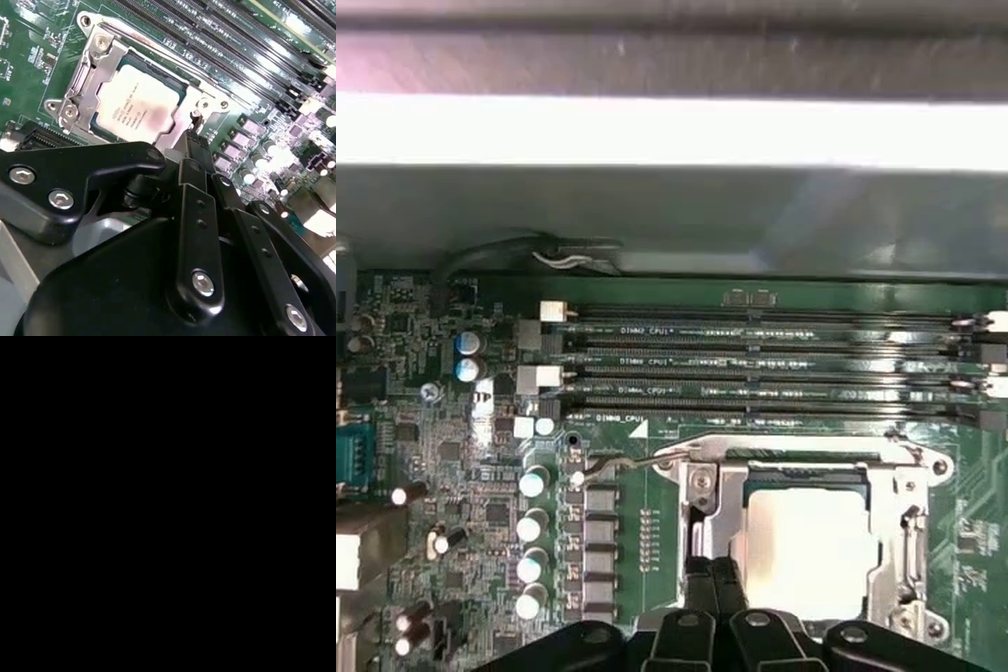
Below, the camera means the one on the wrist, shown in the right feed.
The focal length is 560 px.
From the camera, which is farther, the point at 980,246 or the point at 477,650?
the point at 477,650

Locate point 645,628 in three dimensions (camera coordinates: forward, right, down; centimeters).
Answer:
(10.5, -0.5, 5.6)

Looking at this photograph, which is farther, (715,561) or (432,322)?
(432,322)

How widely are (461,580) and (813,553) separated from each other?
121 millimetres

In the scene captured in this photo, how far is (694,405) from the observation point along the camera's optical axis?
0.189 meters

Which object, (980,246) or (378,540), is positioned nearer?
(980,246)

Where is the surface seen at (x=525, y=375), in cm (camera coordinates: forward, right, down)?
(18.5, -4.9, 1.3)

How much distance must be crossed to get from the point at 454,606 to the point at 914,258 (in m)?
0.185

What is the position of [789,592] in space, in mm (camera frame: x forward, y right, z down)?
(180, 39, 84)

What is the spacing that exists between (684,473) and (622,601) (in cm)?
5.1

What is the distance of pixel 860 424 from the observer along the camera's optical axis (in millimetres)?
187

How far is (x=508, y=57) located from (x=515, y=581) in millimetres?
187

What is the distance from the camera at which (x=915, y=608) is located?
0.595 feet

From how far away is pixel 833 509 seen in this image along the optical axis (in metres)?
0.180

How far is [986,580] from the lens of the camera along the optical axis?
0.186 metres

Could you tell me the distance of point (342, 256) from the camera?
0.488 ft

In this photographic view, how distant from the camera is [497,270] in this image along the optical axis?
0.192 m

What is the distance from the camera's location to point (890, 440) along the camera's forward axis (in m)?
0.186

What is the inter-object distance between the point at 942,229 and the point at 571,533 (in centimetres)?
14.9

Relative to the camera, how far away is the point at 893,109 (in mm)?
43

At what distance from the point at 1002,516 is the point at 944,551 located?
2.4cm
